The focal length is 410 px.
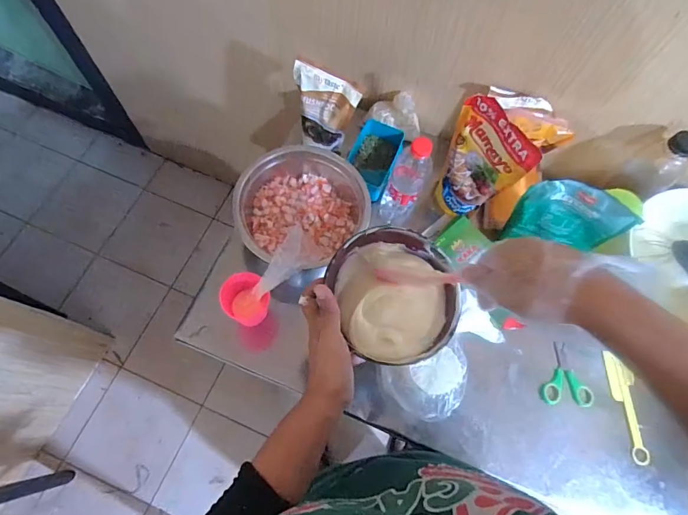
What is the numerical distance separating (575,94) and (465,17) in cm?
22.7

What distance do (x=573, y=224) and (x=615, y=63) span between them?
24.8 cm

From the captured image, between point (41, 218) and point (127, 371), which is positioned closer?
point (127, 371)

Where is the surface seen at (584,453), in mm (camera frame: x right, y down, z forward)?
(395, 323, 680)

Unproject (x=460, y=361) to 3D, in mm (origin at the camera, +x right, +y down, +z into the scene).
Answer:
(182, 162, 645)

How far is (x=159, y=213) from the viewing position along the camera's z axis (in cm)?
164.6

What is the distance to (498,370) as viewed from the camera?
0.725m

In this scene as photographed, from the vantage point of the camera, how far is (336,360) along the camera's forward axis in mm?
426

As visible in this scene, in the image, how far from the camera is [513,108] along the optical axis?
74.9cm

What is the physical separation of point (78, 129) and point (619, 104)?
1.827 m

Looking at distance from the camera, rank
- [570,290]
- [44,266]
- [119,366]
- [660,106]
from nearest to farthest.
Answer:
1. [570,290]
2. [660,106]
3. [119,366]
4. [44,266]

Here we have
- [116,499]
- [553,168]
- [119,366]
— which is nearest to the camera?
[553,168]

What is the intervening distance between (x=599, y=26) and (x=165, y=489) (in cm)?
151.9

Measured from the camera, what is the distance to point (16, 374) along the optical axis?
1053 millimetres

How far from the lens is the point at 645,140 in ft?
2.322

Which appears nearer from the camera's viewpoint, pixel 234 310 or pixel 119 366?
pixel 234 310

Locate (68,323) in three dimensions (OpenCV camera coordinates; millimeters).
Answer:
(-791, 189, 1186)

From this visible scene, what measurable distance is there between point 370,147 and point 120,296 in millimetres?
1049

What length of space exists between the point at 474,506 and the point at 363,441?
1.058 m

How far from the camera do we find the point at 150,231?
163.1 cm

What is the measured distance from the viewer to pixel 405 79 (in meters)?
0.825

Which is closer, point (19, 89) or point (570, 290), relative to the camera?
point (570, 290)

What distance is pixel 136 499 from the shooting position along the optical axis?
3.996 ft
